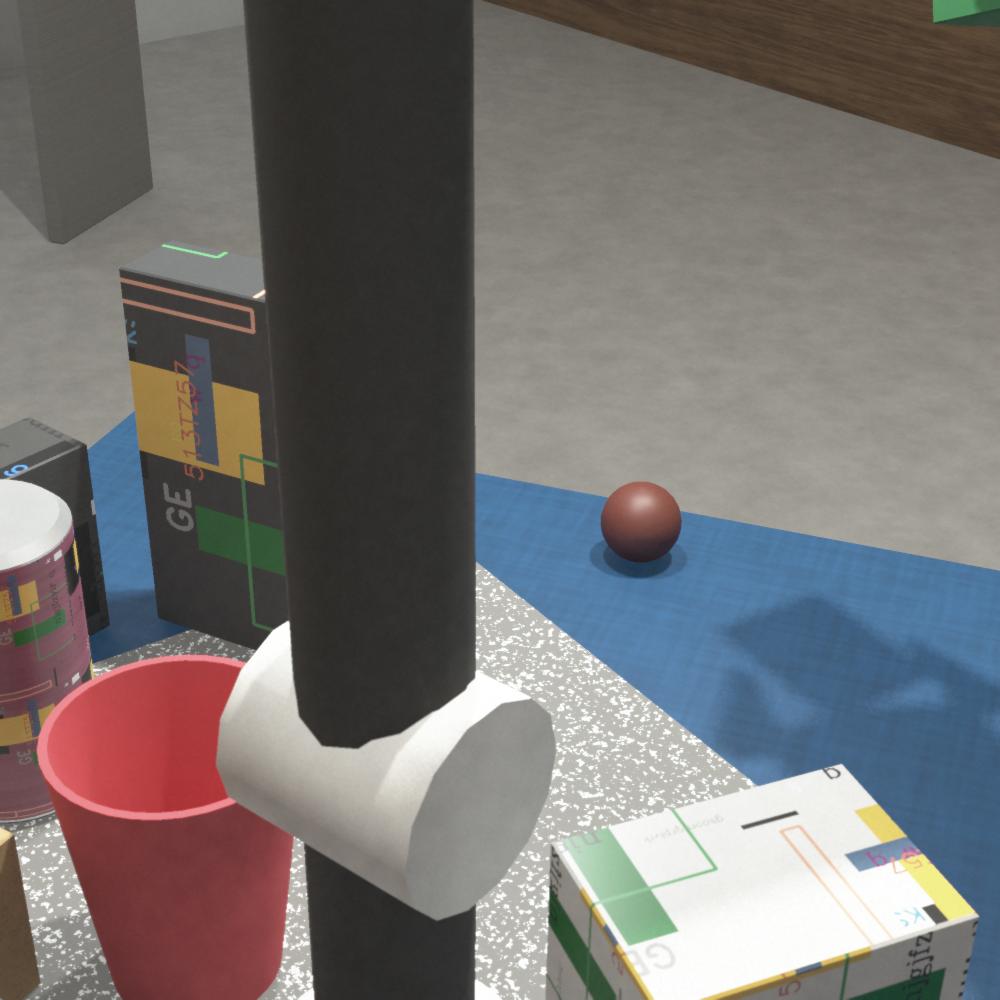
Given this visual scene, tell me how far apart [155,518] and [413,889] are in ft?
1.186

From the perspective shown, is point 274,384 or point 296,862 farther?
point 296,862

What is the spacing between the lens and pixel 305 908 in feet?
2.023

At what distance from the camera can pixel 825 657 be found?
2.493 ft

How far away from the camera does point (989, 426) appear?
2419 mm

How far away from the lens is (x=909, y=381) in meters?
2.544

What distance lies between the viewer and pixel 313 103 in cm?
34.1

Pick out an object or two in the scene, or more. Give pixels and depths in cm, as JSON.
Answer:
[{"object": "cup", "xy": [166, 870], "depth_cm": 52.1}]

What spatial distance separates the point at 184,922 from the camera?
53.7cm

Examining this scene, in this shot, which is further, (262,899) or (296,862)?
(296,862)

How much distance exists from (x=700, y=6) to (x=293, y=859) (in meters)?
3.593

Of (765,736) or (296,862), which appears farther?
(765,736)

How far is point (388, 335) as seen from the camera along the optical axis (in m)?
0.366

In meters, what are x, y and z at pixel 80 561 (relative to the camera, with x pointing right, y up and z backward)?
(-0.186, -0.027, -0.744)

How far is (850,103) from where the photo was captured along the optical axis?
3694 millimetres

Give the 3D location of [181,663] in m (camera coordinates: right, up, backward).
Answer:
(-0.110, -0.056, -0.578)

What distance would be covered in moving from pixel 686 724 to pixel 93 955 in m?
0.263

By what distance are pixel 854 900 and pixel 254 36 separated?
23.8 centimetres
